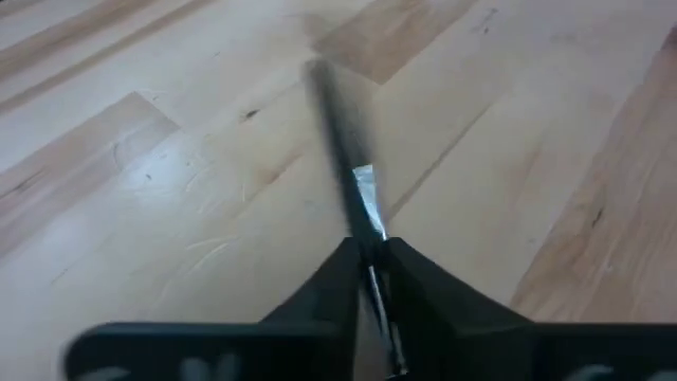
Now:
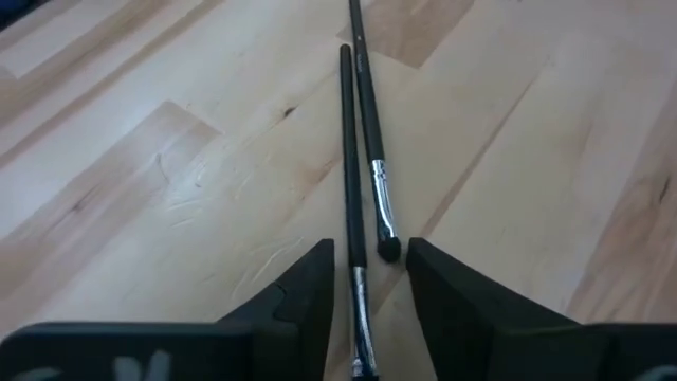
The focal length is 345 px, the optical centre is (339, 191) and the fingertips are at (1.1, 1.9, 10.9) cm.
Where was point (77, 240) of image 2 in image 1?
[15, 220]
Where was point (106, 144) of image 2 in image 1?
[63, 128]
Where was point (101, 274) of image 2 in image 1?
[33, 255]
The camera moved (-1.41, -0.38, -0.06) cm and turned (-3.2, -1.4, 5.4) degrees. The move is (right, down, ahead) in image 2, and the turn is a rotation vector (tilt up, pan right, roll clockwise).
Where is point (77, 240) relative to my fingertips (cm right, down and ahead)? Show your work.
Match in image 1: (15, 220)
Lens distortion: small
Without the rotation = (15, 220) rotated by (3.2, 1.4, -5.4) degrees = (35, 229)
Parallax in x = 35 - 77 = -42 px
Pixels from centre = 35 - 339 = -304 px
Depth = (focal length * move right - pixels from centre * move ahead) / parallax = (345 * (-1.41) - (-304) * (-0.06)) / (-42) = (-486.45 - 18.24) / (-42) = -504.69 / (-42) = 12.0 cm
Right of the camera = (x - centre x) * depth / focal length = (77 - 339) * 12.0 / 345 = -9.1 cm
Down from the camera = (y - centre y) * depth / focal length = (240 - 191) * 12.0 / 345 = 1.7 cm
From the fingertips = (right, down, depth) - fingertips = (-9.1, 1.7, 12.0) - (1.1, 1.9, 10.9) = (-10.2, -0.2, 1.1) cm
If I closed now, would that point be between the fingertips? no
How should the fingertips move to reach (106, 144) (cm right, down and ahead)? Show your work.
Match in image 1: (63, 128)
Lens distortion: small
Without the rotation = (63, 128) rotated by (3.2, 1.4, -5.4) degrees = (68, 135)
Parallax in x = 68 - 106 = -38 px
Pixels from centre = 68 - 339 = -271 px
Depth = (focal length * move right - pixels from centre * move ahead) / parallax = (345 * (-1.41) - (-271) * (-0.06)) / (-38) = (-486.45 - 16.26) / (-38) = -502.71 / (-38) = 13.2 cm
Right of the camera = (x - centre x) * depth / focal length = (106 - 339) * 13.2 / 345 = -8.9 cm
Down from the camera = (y - centre y) * depth / focal length = (144 - 191) * 13.2 / 345 = -1.8 cm
From the fingertips = (right, down, depth) - fingertips = (-8.9, -1.8, 13.2) - (1.1, 1.9, 10.9) = (-10.0, -3.7, 2.3) cm
If I closed now, would that point be between the fingertips? no
